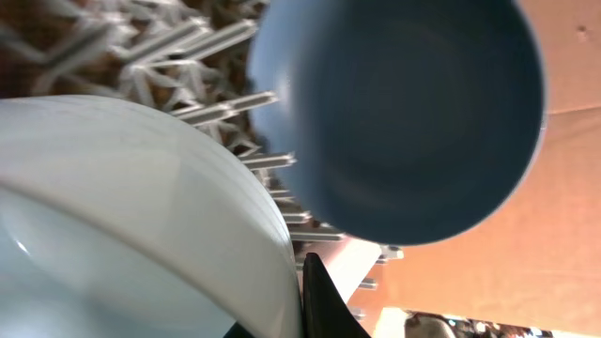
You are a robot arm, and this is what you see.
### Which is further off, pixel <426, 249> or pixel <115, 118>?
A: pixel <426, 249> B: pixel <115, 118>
A

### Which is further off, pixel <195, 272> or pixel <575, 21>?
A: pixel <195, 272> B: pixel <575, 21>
B

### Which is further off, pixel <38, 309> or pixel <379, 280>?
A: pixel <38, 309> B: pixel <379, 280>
B

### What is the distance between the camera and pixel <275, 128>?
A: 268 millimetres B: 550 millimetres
A

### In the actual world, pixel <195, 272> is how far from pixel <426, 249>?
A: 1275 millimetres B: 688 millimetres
B

